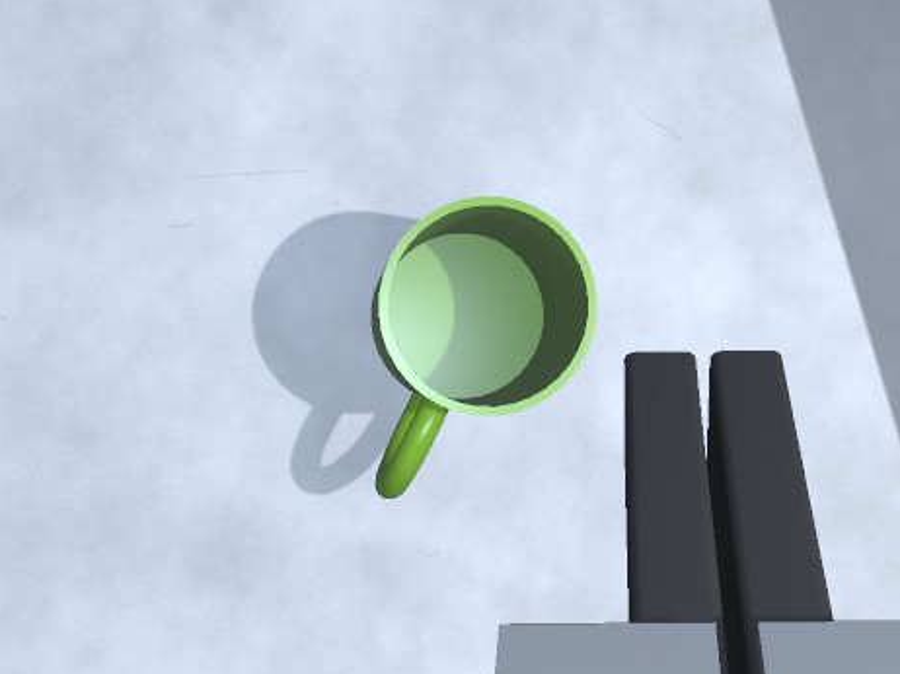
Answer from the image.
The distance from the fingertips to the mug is 38.0 centimetres.
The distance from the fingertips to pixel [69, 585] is 41.4 centimetres.
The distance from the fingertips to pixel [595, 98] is 40.4 centimetres.
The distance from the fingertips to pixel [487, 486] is 38.6 centimetres.
